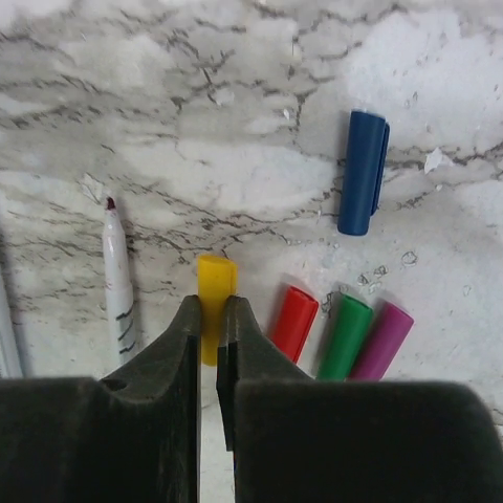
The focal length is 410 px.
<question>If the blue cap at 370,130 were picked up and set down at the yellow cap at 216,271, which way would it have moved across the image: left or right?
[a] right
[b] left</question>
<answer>[b]</answer>
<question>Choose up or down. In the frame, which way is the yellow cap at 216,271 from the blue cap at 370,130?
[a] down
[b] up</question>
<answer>[a]</answer>
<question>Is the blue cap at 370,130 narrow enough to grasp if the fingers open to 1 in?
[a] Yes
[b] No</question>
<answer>[a]</answer>
